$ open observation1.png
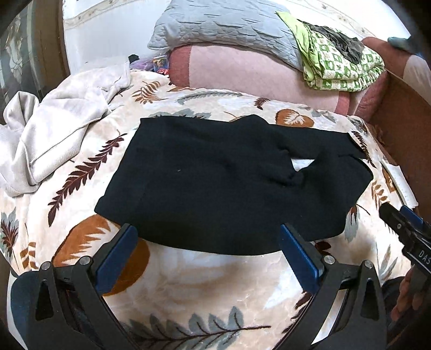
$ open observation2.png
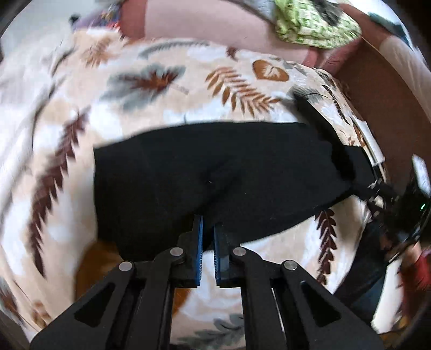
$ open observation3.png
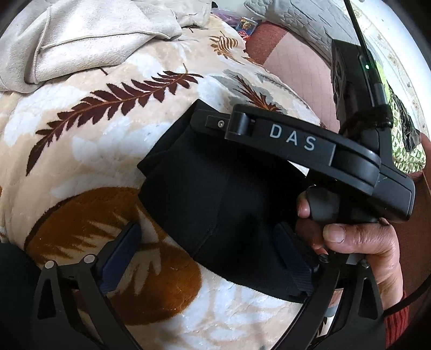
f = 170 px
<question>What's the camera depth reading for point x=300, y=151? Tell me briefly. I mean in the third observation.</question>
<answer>Approximately 63mm.</answer>
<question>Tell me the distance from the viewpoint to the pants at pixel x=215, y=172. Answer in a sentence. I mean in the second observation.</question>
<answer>I'd say 155mm.</answer>
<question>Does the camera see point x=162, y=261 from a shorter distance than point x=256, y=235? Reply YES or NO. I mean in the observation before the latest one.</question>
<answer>YES.</answer>
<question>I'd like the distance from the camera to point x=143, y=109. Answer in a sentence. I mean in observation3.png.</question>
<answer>It's 146mm away.</answer>
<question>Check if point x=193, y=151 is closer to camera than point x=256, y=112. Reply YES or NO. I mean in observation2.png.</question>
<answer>YES.</answer>
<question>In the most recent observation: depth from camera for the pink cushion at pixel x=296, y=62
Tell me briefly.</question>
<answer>Estimated at 391mm.</answer>
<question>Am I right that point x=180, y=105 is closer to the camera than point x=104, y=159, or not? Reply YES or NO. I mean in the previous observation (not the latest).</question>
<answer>NO.</answer>
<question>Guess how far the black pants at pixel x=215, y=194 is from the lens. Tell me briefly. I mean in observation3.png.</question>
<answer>Roughly 131mm.</answer>
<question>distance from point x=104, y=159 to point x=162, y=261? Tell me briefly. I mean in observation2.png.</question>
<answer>131mm</answer>
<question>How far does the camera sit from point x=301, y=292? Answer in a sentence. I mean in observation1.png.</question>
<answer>That's 137mm.</answer>
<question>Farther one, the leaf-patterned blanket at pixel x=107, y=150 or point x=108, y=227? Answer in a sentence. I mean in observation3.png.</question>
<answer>The farther one is the leaf-patterned blanket at pixel x=107, y=150.</answer>
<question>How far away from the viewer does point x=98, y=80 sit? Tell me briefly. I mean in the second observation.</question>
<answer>Close to 217mm.</answer>
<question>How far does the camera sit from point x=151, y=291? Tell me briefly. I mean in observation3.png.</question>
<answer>Roughly 91mm.</answer>
